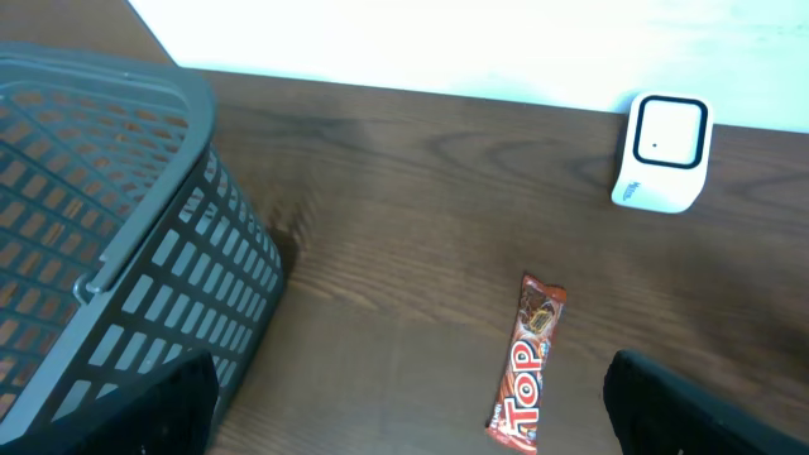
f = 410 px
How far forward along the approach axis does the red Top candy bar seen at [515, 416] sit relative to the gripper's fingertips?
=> 216 mm.
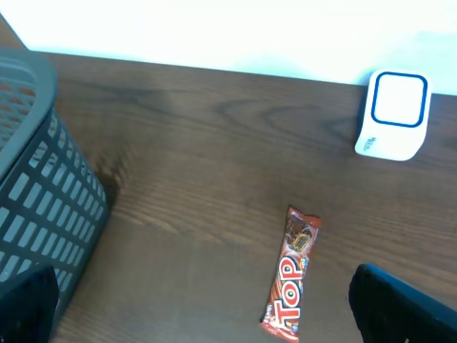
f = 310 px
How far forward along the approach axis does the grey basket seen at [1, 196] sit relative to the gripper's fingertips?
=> 152 mm.
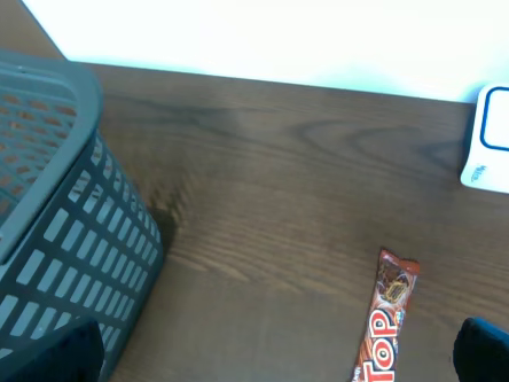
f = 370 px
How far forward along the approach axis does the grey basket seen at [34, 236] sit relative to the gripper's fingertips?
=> 153 mm.
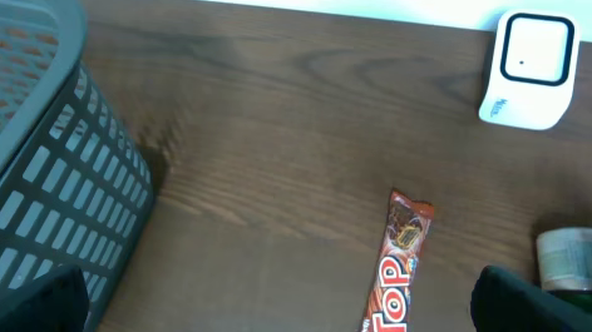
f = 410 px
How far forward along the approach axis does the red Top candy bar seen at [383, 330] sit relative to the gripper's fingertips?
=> 217 mm.
